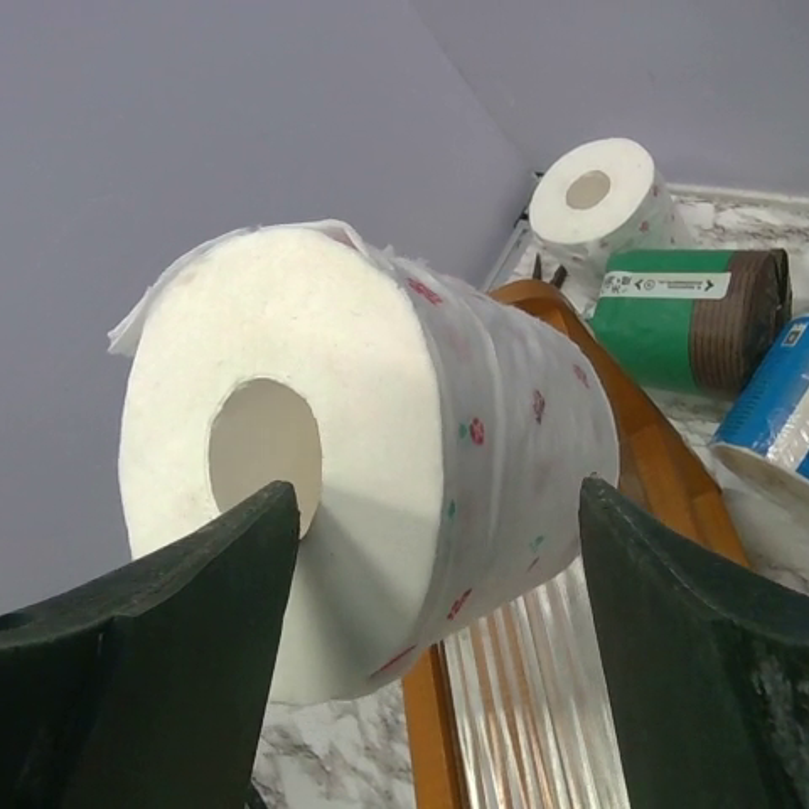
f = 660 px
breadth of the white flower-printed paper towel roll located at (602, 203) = 10.5 cm.
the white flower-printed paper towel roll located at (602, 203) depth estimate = 53.1 cm.
